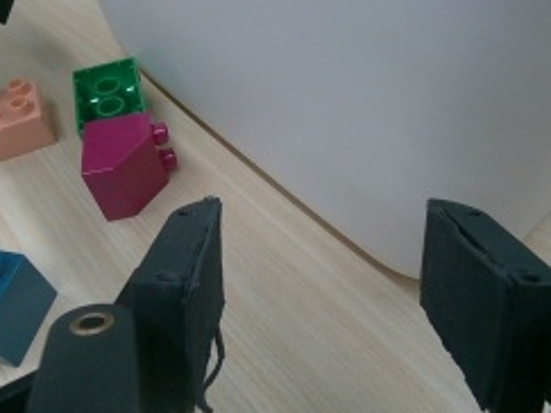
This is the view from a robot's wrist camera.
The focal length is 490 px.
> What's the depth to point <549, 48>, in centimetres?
9.7 cm
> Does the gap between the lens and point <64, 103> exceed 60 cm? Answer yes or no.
No
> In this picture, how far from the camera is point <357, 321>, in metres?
0.182 m
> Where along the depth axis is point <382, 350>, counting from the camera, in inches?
6.9 in
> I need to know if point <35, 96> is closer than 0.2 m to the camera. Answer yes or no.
No
